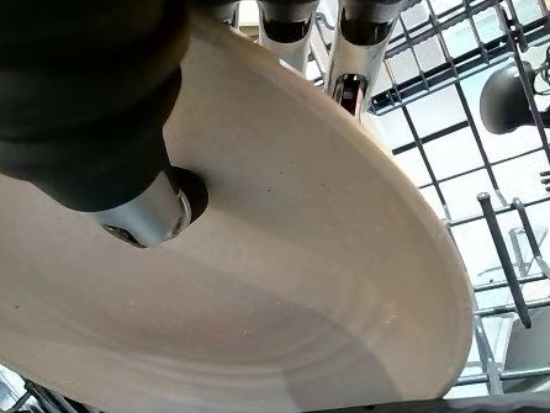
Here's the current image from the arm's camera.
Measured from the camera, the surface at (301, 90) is 7.9cm away.
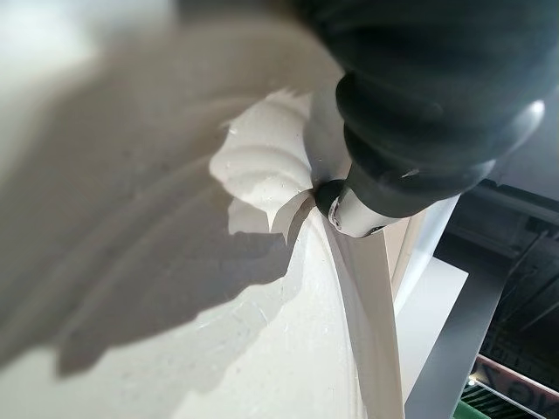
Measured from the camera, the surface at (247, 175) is 8.5cm away.
